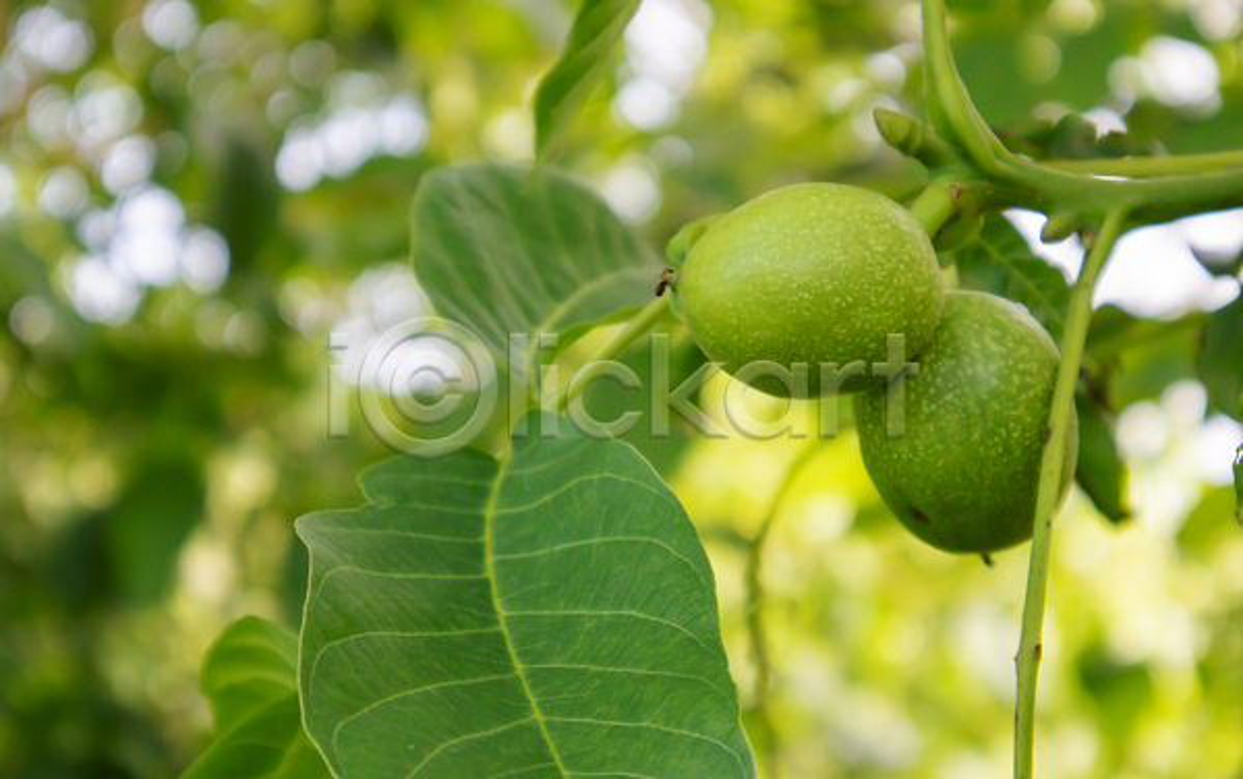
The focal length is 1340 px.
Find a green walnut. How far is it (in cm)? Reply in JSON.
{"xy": [811, 284], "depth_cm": 20.1}
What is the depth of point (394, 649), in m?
0.194
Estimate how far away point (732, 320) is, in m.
0.204
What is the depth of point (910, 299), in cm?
20.3
